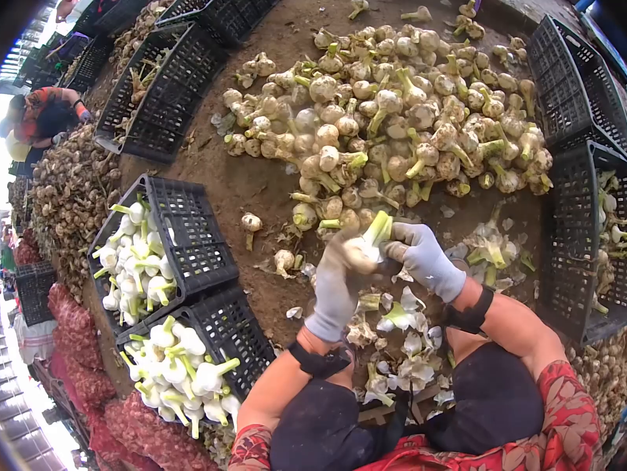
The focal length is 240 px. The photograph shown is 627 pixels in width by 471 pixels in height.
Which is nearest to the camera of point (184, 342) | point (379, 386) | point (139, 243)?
point (184, 342)

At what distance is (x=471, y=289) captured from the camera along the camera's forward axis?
0.272 m

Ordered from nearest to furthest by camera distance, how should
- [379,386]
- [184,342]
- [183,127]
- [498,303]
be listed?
[498,303] → [184,342] → [379,386] → [183,127]

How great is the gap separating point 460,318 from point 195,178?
2.463 ft

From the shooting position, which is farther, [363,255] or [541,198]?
[541,198]

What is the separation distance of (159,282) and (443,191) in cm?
66.8

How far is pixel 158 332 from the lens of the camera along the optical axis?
404 millimetres

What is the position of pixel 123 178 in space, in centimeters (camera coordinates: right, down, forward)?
(-79.9, -25.3, 76.4)

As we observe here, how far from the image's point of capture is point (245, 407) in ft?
0.951

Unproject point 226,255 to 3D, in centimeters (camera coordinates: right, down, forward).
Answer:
(-23.3, 5.2, 61.9)

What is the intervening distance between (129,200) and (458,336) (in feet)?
2.608

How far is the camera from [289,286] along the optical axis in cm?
60.3

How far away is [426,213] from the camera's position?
51.5 cm

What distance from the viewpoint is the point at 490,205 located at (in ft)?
1.578

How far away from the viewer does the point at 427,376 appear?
486mm

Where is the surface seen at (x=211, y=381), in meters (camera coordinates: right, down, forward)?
(-0.204, 0.280, 0.379)

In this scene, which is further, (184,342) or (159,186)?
(159,186)

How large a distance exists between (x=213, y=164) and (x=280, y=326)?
0.501 metres

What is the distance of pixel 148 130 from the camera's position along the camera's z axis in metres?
0.536

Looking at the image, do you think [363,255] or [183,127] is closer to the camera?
[363,255]

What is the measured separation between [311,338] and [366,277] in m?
0.119

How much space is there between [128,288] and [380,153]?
65.0cm

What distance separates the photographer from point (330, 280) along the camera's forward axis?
32.2cm
